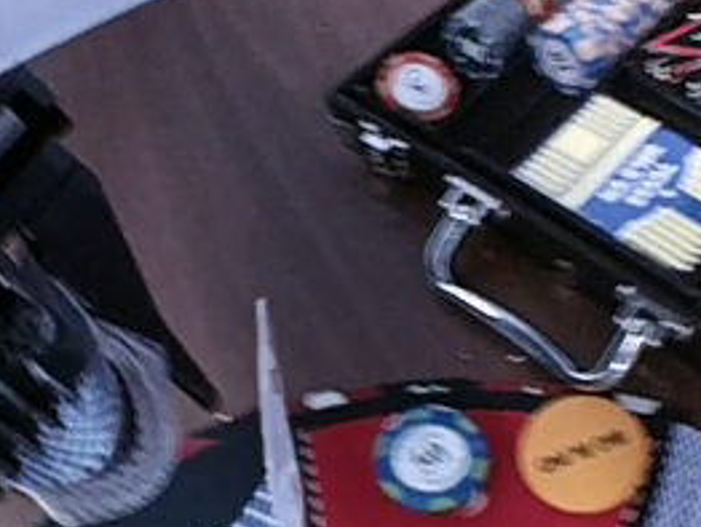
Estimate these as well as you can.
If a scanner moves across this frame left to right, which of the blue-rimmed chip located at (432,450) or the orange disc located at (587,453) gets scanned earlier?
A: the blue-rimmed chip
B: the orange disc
A: the blue-rimmed chip
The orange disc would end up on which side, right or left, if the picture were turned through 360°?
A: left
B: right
B: right
